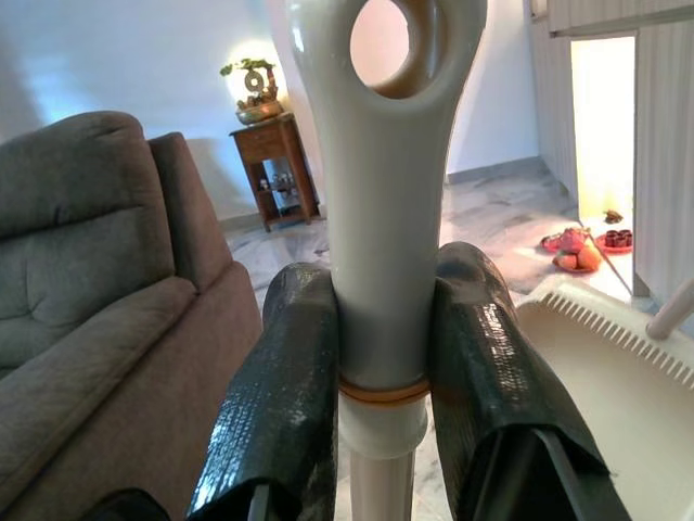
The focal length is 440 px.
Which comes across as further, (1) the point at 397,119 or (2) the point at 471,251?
(2) the point at 471,251

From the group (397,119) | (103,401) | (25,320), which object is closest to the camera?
(397,119)

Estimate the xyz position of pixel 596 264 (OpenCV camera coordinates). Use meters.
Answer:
(0.809, 0.012, 1.439)

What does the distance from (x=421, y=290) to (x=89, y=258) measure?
0.943 metres

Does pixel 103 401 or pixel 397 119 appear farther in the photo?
pixel 103 401

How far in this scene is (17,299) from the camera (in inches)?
36.09

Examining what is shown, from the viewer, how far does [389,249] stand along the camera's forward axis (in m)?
0.075

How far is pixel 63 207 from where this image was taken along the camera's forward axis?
861 millimetres

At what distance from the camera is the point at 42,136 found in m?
0.850

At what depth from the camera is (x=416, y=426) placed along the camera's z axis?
101 millimetres

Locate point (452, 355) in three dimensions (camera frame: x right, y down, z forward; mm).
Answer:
(16, 15, 71)

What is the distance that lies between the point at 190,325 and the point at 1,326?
16.47 inches

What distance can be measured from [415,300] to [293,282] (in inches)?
0.94

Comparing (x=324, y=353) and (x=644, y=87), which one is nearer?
(x=324, y=353)

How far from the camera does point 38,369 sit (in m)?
0.780

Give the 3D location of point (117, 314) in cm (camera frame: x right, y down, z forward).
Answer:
(-43.6, 10.1, 82.2)

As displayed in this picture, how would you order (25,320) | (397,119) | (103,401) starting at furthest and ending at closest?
(25,320)
(103,401)
(397,119)

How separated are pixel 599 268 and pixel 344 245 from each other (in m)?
1.590

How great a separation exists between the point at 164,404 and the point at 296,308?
2.859 feet

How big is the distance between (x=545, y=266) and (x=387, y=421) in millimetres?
1604

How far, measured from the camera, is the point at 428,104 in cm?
6.4

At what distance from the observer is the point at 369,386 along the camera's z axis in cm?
9.1

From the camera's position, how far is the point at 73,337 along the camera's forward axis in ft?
2.615
